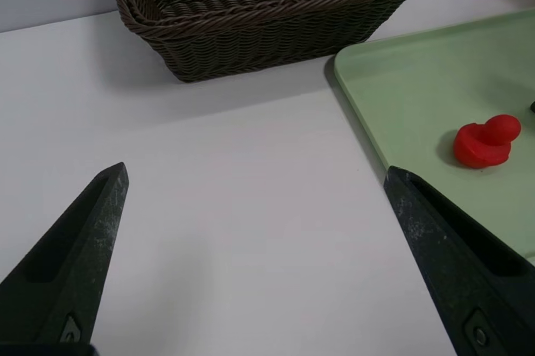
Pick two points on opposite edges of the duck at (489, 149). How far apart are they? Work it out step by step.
Physical size ≈ 3.9 cm
Opposite edges: (482, 123), (495, 166)
Apparent size = √((495 − 482)² + (166 − 123)²) = 45 px
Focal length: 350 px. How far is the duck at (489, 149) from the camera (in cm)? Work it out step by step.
Distance from the camera = focal length × physical size ÷ apparent size = 350 × 3.9 ÷ 45 = 30.3 cm
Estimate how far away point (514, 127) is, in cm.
29.0
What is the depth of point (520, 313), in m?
0.064
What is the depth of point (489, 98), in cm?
35.7
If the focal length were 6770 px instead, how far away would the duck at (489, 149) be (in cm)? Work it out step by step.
Distance from the camera = focal length × physical size ÷ apparent size = 6770 × 3.9 ÷ 45 = 586.7 cm
